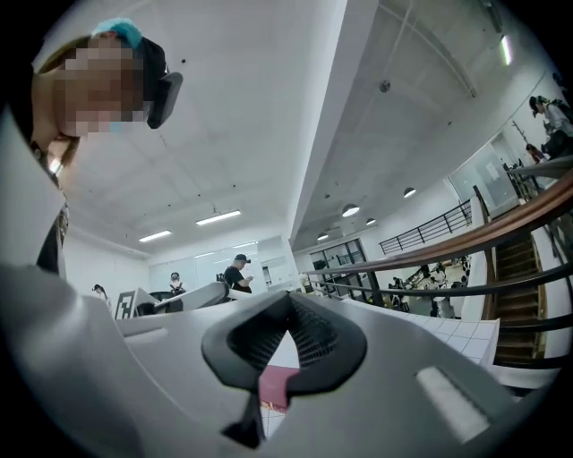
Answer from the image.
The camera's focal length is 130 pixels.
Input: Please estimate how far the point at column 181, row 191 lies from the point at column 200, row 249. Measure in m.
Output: 2.03 meters
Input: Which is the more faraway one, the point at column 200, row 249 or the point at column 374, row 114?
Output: the point at column 200, row 249
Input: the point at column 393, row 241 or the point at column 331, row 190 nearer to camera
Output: the point at column 331, row 190
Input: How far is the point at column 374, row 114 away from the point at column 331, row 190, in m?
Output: 2.62 meters
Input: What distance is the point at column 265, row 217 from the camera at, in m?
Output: 4.58 meters
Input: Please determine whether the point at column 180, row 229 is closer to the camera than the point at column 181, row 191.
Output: no
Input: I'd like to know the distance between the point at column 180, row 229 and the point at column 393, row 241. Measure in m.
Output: 9.23 meters
